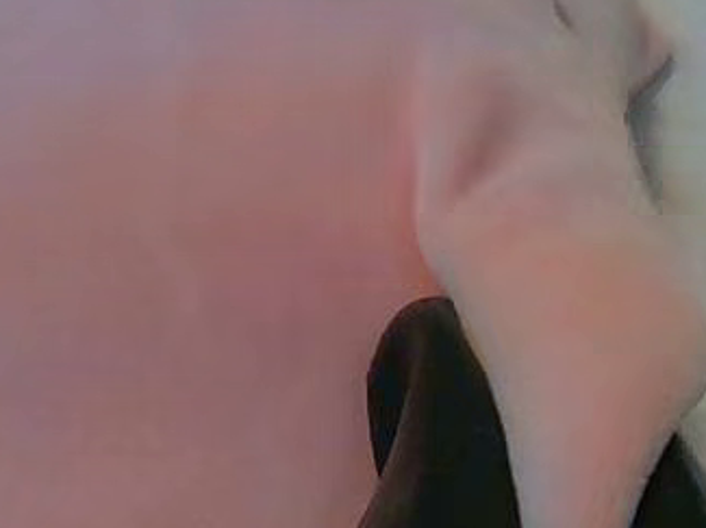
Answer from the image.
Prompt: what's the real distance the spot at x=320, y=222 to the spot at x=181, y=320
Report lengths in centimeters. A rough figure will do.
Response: 2 centimeters

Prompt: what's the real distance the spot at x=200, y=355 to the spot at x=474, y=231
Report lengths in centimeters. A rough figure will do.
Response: 3 centimeters

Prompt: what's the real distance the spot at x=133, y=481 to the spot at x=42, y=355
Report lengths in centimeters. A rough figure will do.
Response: 2 centimeters

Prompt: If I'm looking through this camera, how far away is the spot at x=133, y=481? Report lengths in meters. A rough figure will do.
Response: 0.09 meters

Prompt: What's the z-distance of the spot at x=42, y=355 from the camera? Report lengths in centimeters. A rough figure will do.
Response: 10 centimeters

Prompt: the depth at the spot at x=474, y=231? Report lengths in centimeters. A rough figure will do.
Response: 10 centimeters

